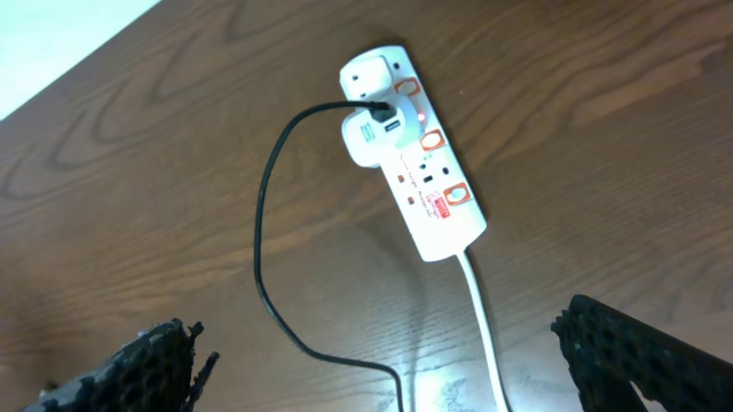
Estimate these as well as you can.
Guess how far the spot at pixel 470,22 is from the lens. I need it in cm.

35.6 cm or so.

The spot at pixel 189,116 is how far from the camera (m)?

Looks like 0.450 m.

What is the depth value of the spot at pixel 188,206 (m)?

I'd estimate 0.452 m.

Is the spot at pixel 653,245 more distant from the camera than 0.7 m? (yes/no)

no

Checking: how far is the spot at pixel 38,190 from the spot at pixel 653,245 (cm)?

Estimated: 75.0 cm.

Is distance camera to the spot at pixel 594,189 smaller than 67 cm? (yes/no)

yes

